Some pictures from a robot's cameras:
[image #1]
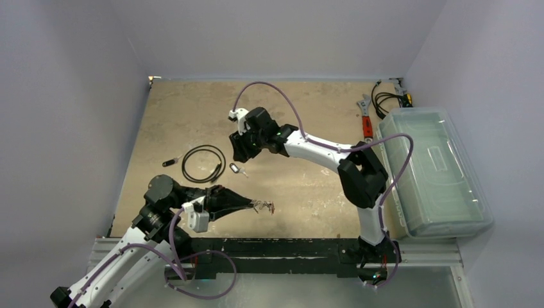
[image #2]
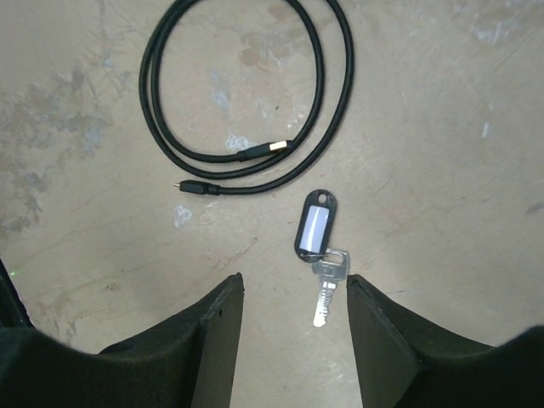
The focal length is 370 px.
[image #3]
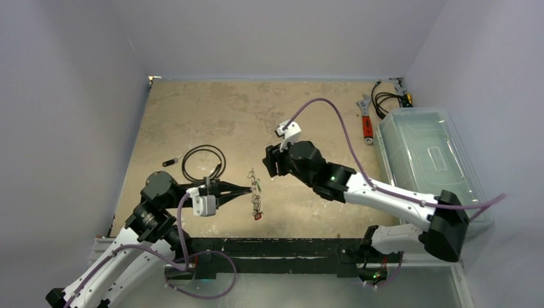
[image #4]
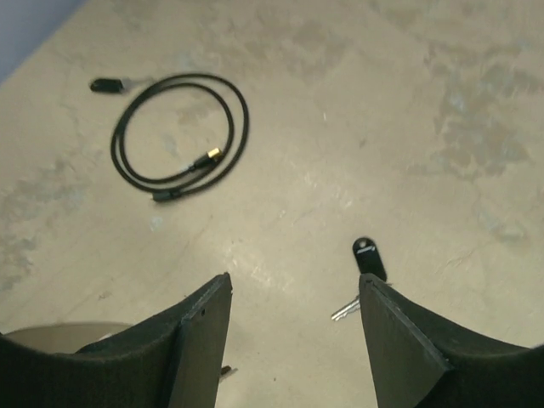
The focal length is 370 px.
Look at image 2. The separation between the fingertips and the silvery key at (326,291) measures 10.2cm.
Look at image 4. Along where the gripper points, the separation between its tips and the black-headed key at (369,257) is 11.8cm.
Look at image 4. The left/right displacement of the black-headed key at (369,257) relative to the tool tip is 6.6cm right.
